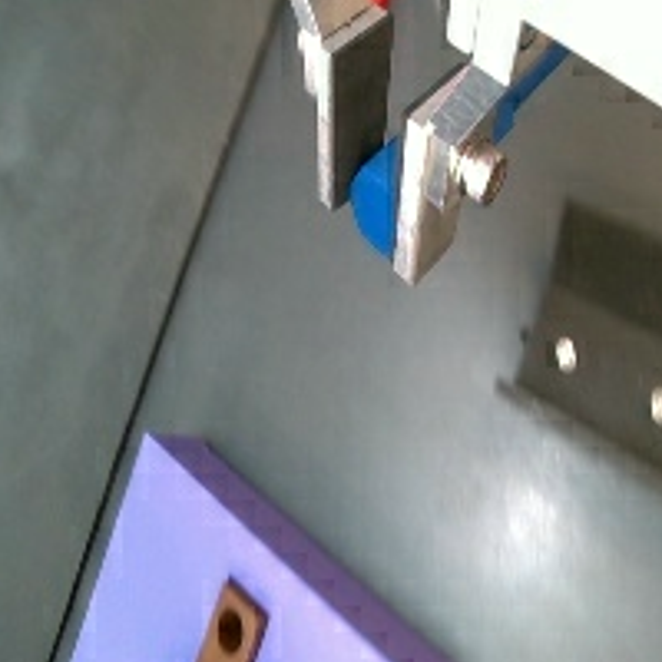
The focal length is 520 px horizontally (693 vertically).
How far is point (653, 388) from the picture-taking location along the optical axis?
266 millimetres

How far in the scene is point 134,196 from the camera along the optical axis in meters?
0.420

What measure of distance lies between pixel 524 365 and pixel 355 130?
0.639 feet

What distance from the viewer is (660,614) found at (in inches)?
10.15

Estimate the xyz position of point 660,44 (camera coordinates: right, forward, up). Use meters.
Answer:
(0.041, 0.061, 0.026)

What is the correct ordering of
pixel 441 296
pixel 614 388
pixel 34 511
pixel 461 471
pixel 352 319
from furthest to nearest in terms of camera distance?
1. pixel 34 511
2. pixel 352 319
3. pixel 441 296
4. pixel 461 471
5. pixel 614 388

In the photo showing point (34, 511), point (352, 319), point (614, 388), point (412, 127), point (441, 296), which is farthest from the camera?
point (34, 511)

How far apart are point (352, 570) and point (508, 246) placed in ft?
0.608

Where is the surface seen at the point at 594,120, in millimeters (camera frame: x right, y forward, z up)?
(159, 303, 95)

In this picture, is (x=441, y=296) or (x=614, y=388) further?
(x=441, y=296)

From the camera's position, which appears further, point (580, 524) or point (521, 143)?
point (521, 143)

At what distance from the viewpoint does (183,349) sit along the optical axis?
17.15 inches

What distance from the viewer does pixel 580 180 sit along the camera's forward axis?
0.303 metres

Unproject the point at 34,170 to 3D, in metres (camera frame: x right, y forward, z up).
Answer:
(-0.224, 0.397, 0.091)

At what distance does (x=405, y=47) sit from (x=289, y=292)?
0.523 feet

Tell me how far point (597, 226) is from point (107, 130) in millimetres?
353

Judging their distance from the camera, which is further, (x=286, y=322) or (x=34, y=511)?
(x=34, y=511)

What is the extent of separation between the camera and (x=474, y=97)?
108 millimetres

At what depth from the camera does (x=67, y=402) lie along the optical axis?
16.84 inches

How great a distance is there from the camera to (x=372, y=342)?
0.355 metres

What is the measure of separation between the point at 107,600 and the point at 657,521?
1.135 ft

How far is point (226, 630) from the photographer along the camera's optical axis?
31.1cm

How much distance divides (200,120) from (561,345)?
1.005ft
